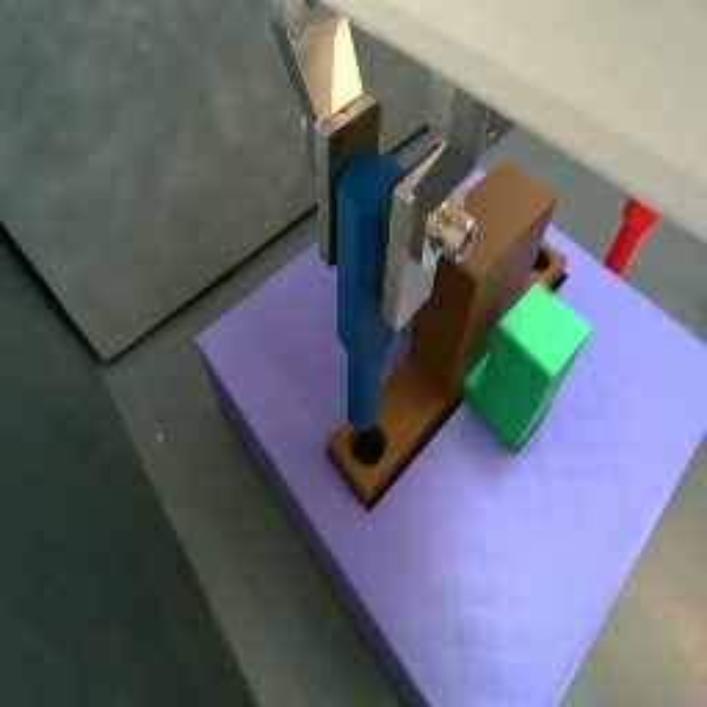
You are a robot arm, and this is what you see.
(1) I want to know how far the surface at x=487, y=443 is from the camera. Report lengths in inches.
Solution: approx. 9.1 inches
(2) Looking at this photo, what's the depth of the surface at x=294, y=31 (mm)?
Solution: approx. 113 millimeters
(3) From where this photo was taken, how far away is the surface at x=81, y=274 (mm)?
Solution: approx. 308 millimeters
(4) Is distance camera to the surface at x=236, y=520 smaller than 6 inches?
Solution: no
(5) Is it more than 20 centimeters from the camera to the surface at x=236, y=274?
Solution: yes
